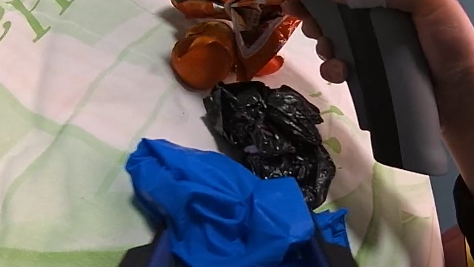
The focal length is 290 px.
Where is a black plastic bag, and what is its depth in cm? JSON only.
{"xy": [274, 133], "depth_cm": 14.1}
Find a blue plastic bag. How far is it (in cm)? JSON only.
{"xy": [237, 235], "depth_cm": 10.5}
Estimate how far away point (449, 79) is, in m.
0.107
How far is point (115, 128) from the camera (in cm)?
14.9
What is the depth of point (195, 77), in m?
0.188
